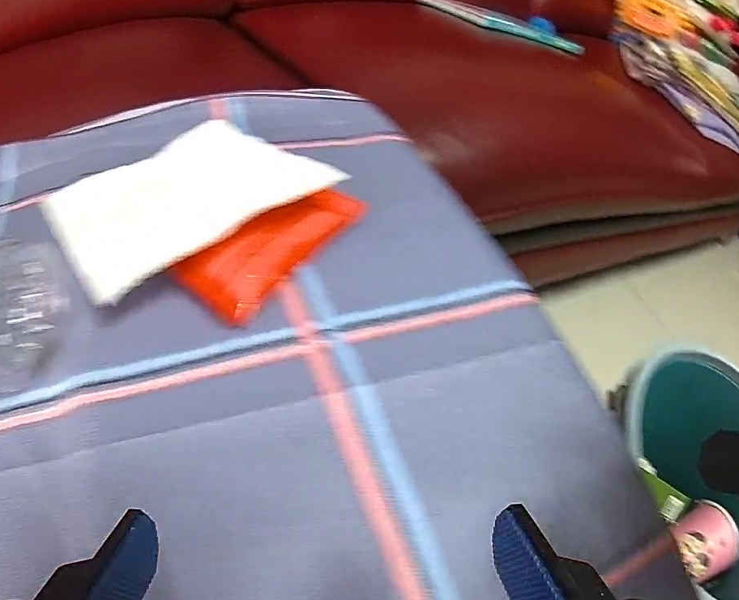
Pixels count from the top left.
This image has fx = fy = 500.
What's the additional depth of point (622, 88) compared with the tablecloth at (251, 446)? 63.3 cm
Work out whether the packet at (269, 251) or point (407, 48) is the more distant one. Point (407, 48)
Let me know the depth of point (200, 185). 27.1 cm
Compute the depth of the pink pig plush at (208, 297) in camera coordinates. Pink pig plush not found
From where the camera stands, is point (334, 326) or point (185, 444) closer? Point (185, 444)
